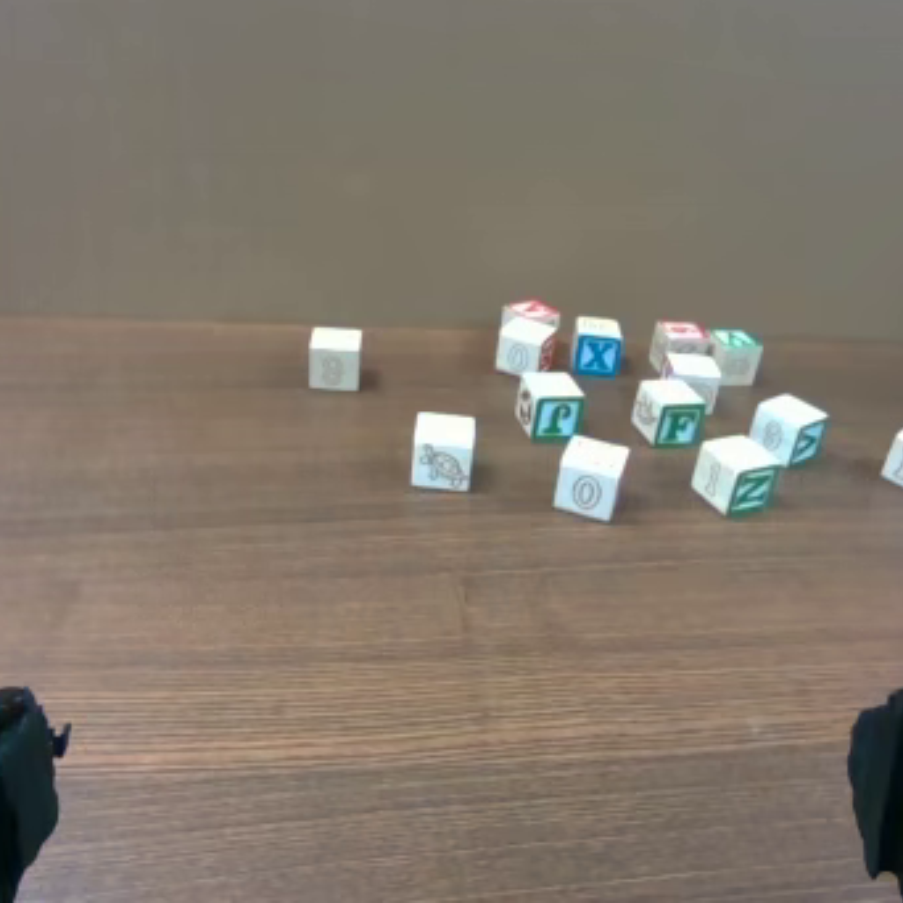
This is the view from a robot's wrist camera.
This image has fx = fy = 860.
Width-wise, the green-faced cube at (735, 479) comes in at 3.9 cm.
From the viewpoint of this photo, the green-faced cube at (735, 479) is 44.7 cm away.
